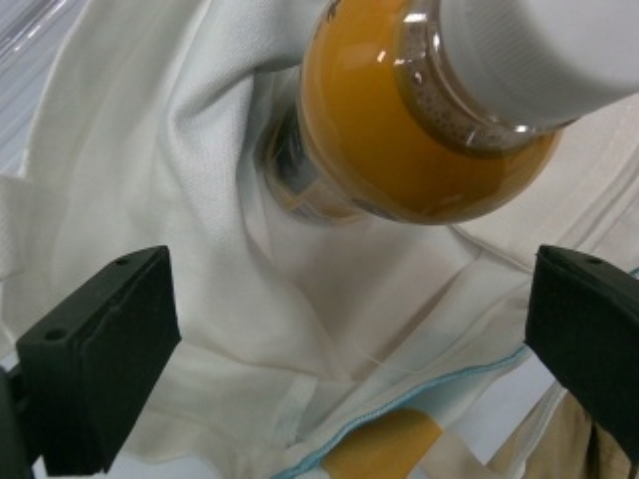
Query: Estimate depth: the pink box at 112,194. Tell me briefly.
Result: The camera can't see the pink box from here.
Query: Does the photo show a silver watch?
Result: No.
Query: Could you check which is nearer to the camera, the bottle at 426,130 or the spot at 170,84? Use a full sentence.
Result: The nearer to the camera, of the bottle at 426,130 and the spot at 170,84, is the bottle at 426,130.
